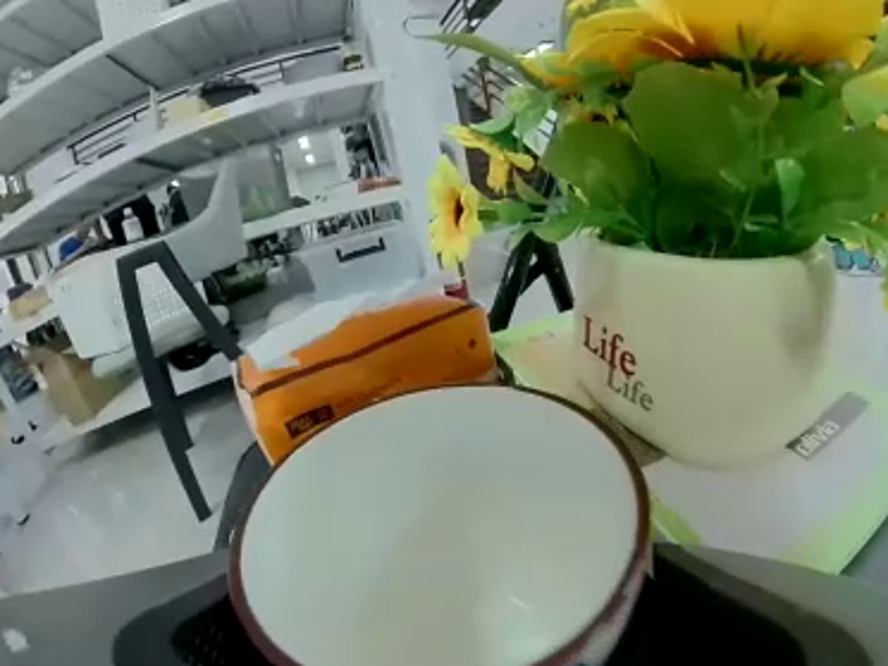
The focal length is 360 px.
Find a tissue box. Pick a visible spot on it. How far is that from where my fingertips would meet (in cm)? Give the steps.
Where the fingertips would meet: at (444, 537), depth ≈ 10.7 cm
Tissue box: at (426, 342), depth ≈ 21.5 cm
Ahead = object depth − fingertip depth = 21.5 − 10.7 = 10.8 cm
Right of the fingertips ≈ -1.8 cm
Down from the fingertips ≈ -6.9 cm
Distance = √(ahead² + right² + down²) = √(10.8² + (-1.8)² + (-6.9)²) = 12.9 cm
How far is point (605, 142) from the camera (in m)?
0.108
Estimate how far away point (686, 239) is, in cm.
11.2
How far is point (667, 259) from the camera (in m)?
0.110
